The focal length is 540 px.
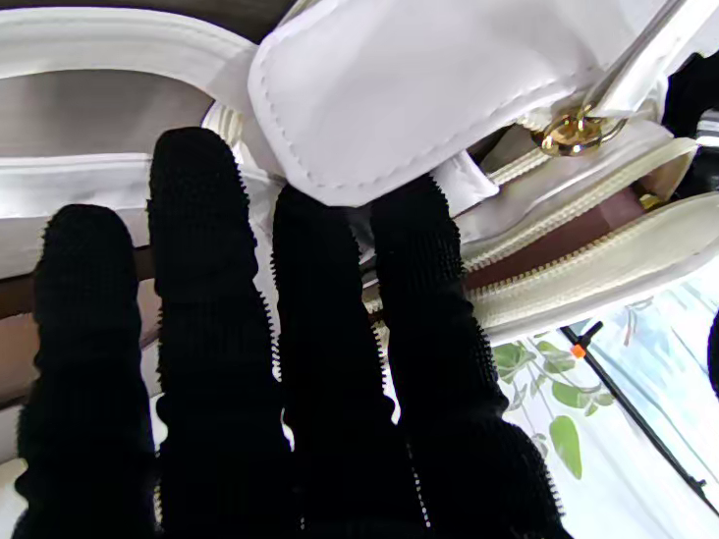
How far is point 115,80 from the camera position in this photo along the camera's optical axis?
0.138 metres

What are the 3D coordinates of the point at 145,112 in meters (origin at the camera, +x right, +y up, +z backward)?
(-0.065, 0.048, -0.157)

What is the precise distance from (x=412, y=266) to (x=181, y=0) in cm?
8.8

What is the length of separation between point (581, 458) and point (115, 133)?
935 mm

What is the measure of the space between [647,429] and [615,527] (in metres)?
0.279

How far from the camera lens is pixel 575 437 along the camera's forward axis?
932 mm

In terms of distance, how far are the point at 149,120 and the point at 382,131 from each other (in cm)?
8.5

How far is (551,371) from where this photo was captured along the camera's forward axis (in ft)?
3.273

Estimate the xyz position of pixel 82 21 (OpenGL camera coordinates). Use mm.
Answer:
(-60, 54, -109)

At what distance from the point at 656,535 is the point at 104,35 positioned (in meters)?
1.066

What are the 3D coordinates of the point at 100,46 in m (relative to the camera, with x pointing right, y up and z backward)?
(-0.060, 0.052, -0.118)

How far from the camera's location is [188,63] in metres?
0.135

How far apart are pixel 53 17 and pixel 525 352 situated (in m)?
0.975

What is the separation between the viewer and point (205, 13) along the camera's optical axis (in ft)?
0.446

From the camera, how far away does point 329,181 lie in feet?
0.384

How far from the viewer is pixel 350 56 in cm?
11.5

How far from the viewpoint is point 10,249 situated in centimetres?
17.7

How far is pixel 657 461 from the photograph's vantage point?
1.036 meters
